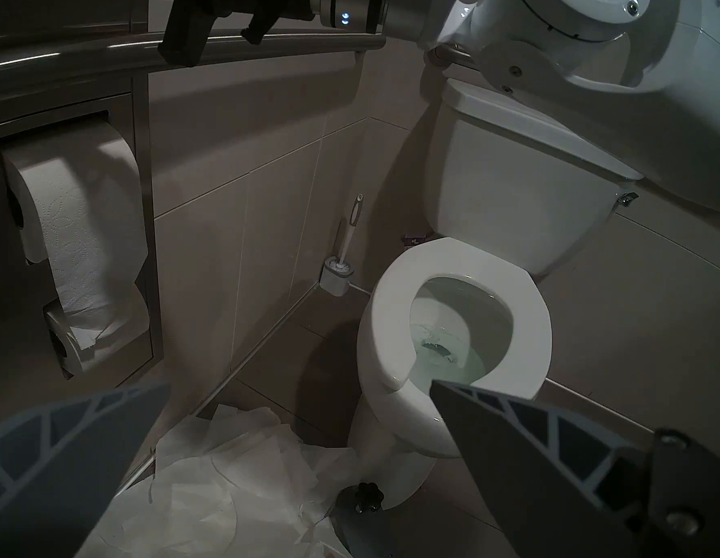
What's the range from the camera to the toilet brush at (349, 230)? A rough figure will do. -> Around 133 centimeters.
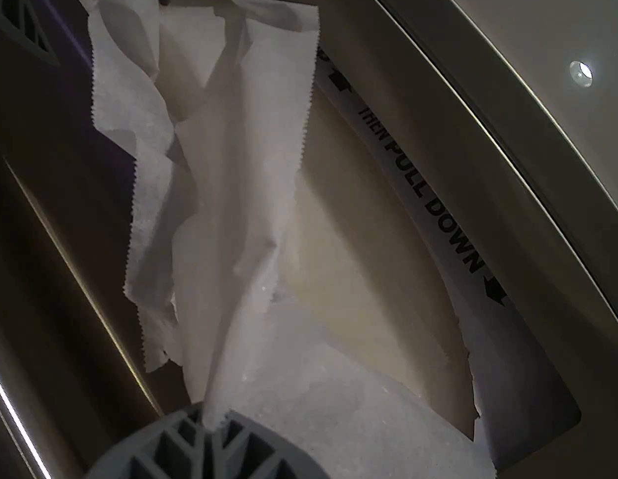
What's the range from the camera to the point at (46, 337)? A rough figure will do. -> Around 21 centimeters.
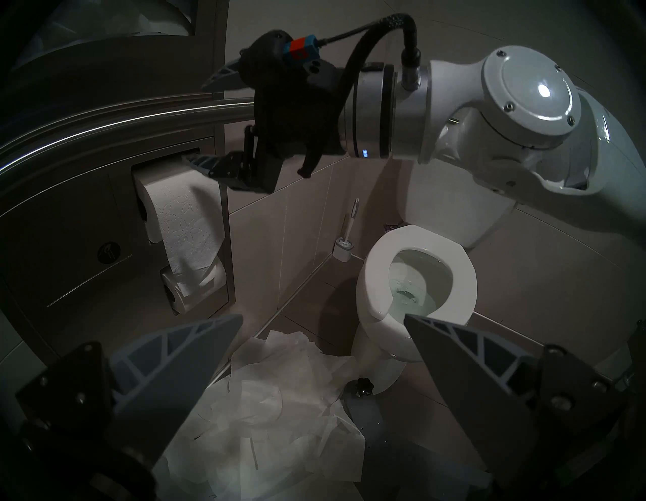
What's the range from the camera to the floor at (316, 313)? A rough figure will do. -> Around 113 centimeters.
